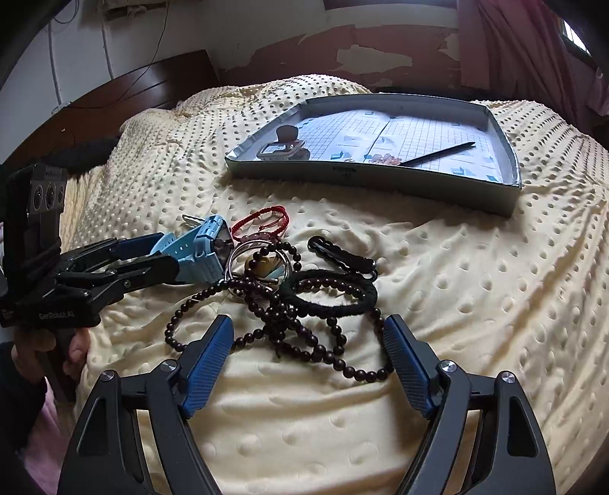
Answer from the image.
Input: Estimate the camera's range to the light blue smartwatch @ (198, 251).
Options: 0.073 metres | 0.035 metres | 0.016 metres | 0.155 metres
Output: 0.155 metres
Input: What's the distance to pixel (466, 315) from the camera position?
Options: 0.151 metres | 0.222 metres | 0.103 metres | 0.327 metres
Output: 0.103 metres
Input: Next: the shallow grey tray @ (380, 178) or the black stick @ (438, 153), which is closer to the camera?
Options: the black stick | the shallow grey tray
Output: the shallow grey tray
